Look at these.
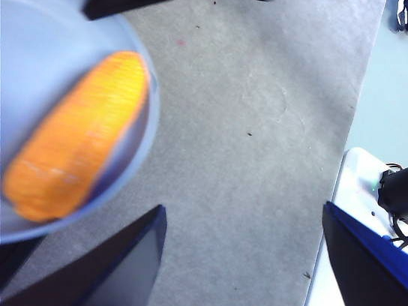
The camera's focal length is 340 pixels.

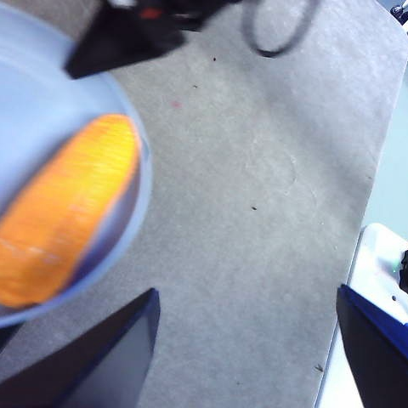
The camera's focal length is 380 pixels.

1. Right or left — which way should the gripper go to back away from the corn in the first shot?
right
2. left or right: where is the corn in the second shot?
left
